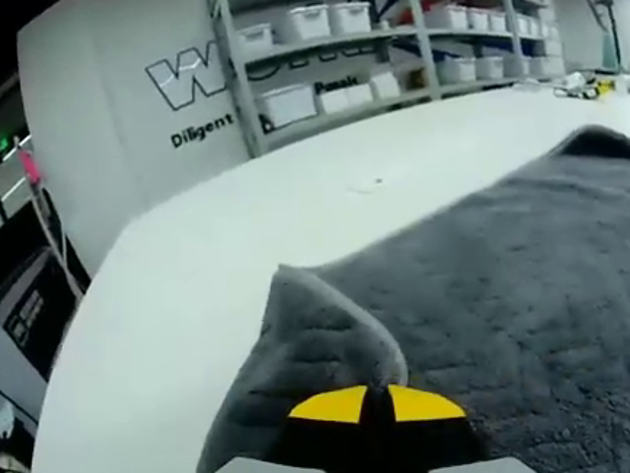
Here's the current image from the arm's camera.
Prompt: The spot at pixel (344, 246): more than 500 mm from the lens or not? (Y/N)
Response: N

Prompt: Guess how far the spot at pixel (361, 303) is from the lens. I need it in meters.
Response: 0.188 m

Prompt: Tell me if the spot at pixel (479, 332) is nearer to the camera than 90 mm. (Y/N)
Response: N

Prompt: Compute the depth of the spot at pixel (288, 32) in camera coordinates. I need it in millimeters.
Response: 1773 mm

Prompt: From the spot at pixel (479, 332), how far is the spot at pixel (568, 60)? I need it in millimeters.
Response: 5946 mm

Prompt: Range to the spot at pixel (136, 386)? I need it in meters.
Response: 0.187 m

